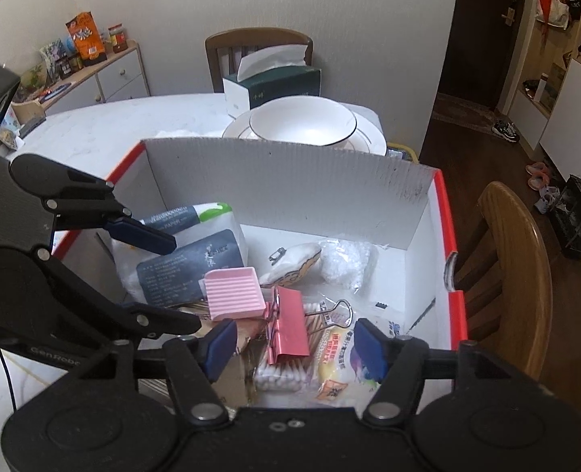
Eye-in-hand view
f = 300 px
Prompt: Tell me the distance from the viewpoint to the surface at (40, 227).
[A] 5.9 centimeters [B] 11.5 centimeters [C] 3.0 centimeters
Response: [B]

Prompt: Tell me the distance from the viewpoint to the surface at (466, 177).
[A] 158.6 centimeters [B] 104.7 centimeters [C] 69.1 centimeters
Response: [A]

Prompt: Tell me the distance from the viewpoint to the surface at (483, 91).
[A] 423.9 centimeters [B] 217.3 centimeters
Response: [B]

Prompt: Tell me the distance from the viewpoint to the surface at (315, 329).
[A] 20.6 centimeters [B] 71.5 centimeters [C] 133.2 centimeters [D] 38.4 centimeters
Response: [A]

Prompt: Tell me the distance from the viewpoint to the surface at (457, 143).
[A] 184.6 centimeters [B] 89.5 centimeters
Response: [A]

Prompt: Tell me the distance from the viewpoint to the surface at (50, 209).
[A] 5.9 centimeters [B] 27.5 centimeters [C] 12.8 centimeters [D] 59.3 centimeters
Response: [C]

